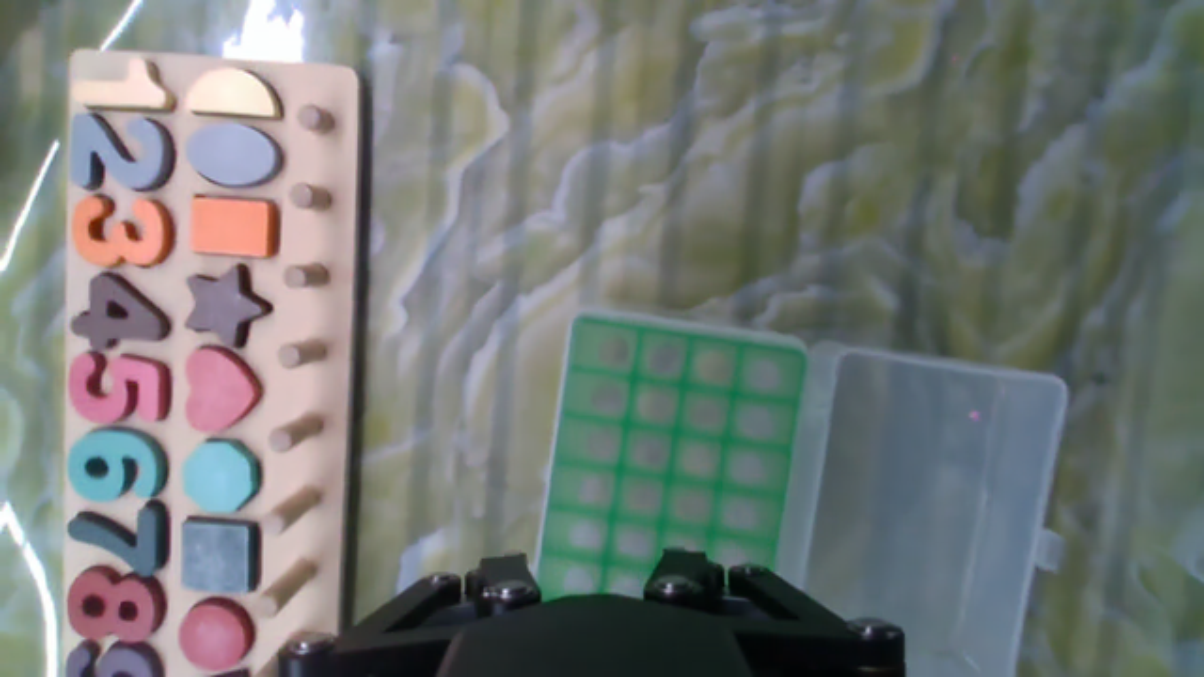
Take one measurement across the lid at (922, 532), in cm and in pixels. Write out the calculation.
Physical span: about 14.3 cm
Edge pixels: (907, 634), (948, 361)
Span in pixels = sqrt((948 - 907)^2 + (634 - 361)^2) = 276 px
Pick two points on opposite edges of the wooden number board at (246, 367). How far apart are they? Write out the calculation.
Physical span: about 14.0 cm
Edge pixels: (67, 363), (349, 370)
Span in pixels = sqrt((349 - 67)^2 + (370 - 363)^2) = 282 px
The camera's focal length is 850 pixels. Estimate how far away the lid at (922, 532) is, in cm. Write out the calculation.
Distance from the camera = focal length * physical span / span in pixels = 850 * 14.3 / 276 = 44.0 cm
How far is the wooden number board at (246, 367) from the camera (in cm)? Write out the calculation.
Distance from the camera = focal length * physical span / span in pixels = 850 * 14.0 / 282 = 42.2 cm
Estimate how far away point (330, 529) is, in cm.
43.8
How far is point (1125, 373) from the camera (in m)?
0.42
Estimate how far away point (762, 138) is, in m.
0.42
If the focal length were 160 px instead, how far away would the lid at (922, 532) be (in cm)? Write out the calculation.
Distance from the camera = focal length * physical span / span in pixels = 160 * 14.3 / 276 = 8.3 cm
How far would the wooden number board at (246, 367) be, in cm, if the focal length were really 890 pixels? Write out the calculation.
Distance from the camera = focal length * physical span / span in pixels = 890 * 14.0 / 282 = 44.2 cm
